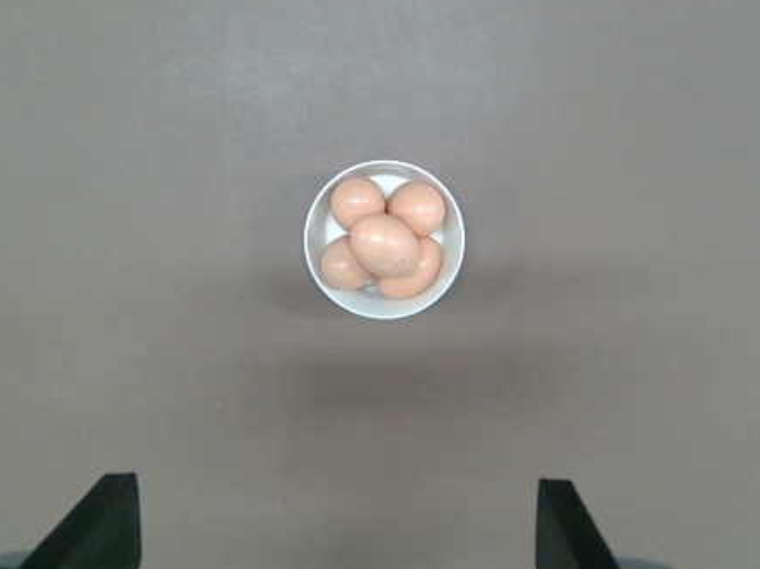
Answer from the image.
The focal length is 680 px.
Give the end-effector-frame move to the bowl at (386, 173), all three parts. Use centimeters.

Right by 1.3 cm, then up by 7.4 cm, then forward by 37.3 cm

How far ahead along the tool axis is the brown egg at (397, 288) from the TCP in centimeters?

34.4 cm

What direction, left or right, puts the gripper in line with the brown egg at (397, 288)?

Right

